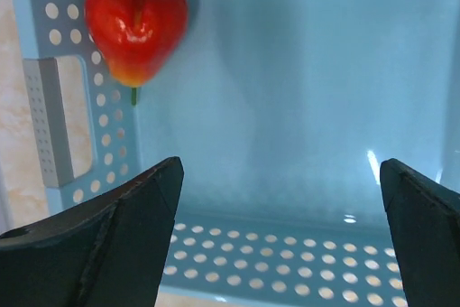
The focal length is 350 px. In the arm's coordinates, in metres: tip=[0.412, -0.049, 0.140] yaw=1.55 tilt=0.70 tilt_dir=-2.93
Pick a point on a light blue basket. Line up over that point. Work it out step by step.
Light blue basket: at (347, 266)
Going straight down, the gripper lands at: (313, 120)
Error right in the image: about 0.028 m
Error up in the image: about -0.093 m
Image right, in the arm's axes = (cos(yaw), sin(yaw)) = (cos(1.55), sin(1.55)) = (0.021, 1.000)
Image up, in the arm's axes = (-sin(yaw), cos(yaw)) = (-1.000, 0.021)
Move = error right * image right + error up * image up = 0.028 * (0.021, 1.000) + (-0.093) * (-1.000, 0.021) = (0.094, 0.026) m
Goal = tip + move = (0.412, -0.049) + (0.094, 0.026) = (0.506, -0.023) m
Length of the move = sqrt(0.094^2 + 0.026^2) = 0.098 m
Lined up already (within 0.02 m)? 0.098 >= 0.02, so no
